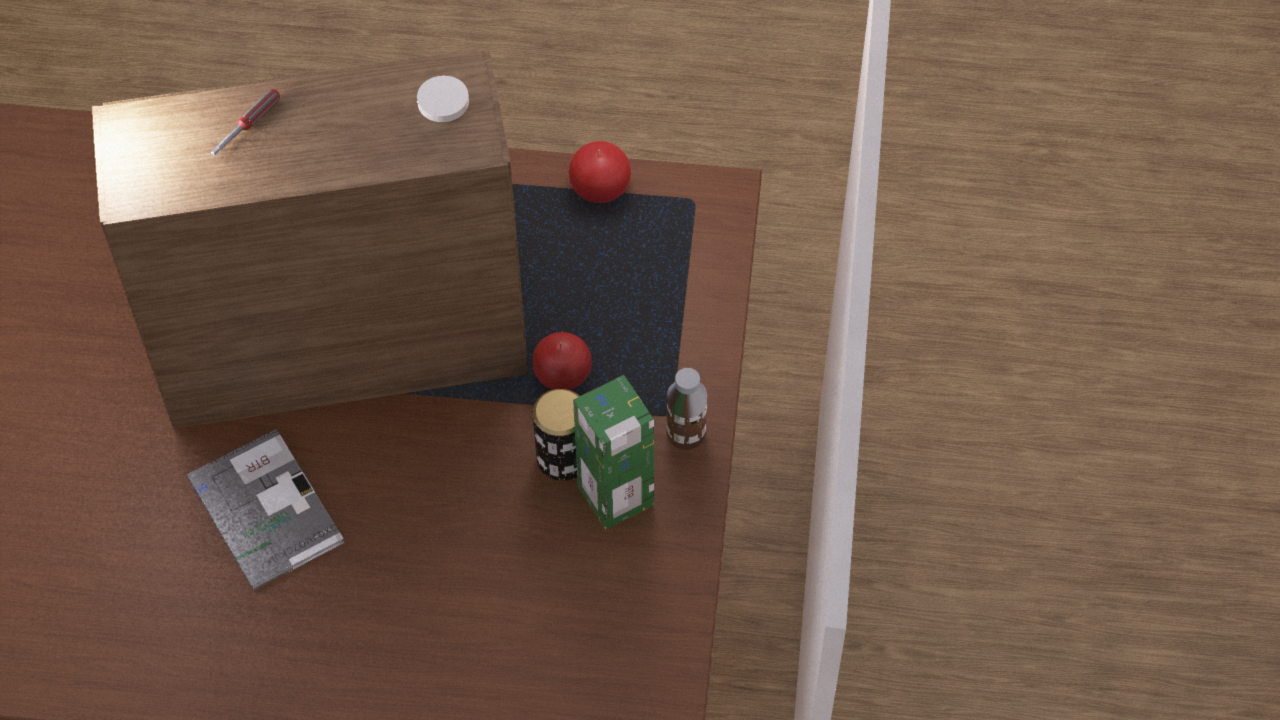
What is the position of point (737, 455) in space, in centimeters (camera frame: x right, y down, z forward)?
(15.4, 15.0, 362.2)

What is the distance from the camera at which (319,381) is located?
2.886 m

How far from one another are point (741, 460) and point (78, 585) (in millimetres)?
1177

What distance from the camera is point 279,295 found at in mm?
2712

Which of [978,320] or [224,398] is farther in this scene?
[978,320]

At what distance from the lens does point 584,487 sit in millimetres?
2844

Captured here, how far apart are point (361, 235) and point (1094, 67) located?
1.820m

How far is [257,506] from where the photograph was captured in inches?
112.15

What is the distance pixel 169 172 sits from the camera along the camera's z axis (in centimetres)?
257.3

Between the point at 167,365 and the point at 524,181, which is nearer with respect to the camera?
the point at 167,365

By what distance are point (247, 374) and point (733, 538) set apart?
0.977 meters

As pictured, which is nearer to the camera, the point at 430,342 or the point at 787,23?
the point at 430,342

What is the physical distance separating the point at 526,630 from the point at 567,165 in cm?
69.6

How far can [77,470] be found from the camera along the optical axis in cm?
289.0

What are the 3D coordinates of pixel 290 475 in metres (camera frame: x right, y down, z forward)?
(-0.436, 0.144, 2.871)

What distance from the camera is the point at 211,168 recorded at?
2.576m

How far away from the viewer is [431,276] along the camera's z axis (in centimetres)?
273.5
